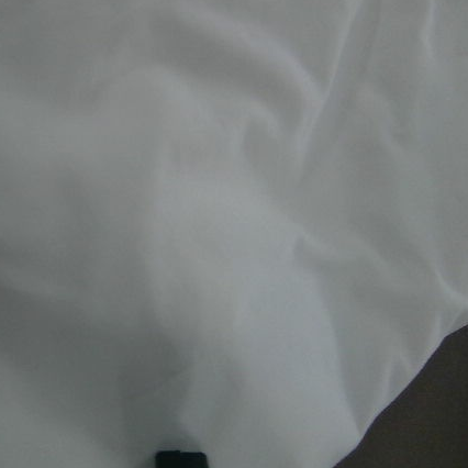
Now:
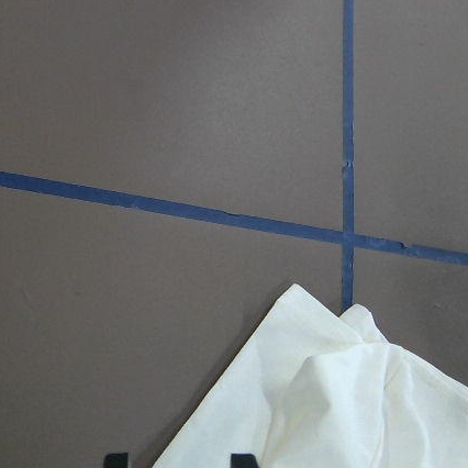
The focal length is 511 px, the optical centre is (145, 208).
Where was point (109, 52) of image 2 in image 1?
out of view
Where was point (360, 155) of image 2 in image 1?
out of view
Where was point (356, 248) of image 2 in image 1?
out of view
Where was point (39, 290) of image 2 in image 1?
out of view
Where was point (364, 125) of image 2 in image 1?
out of view
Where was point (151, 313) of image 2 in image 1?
out of view
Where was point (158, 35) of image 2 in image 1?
out of view
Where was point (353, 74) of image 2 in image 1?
out of view
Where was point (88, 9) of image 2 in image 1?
out of view
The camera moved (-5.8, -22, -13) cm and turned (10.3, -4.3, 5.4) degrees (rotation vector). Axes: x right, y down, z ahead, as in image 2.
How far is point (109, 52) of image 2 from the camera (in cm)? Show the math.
Same point in image 1: out of view, so can't triangulate
Depth: about 37.5 cm
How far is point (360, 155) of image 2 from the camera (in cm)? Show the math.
Same point in image 1: out of view, so can't triangulate
Depth: about 40.9 cm
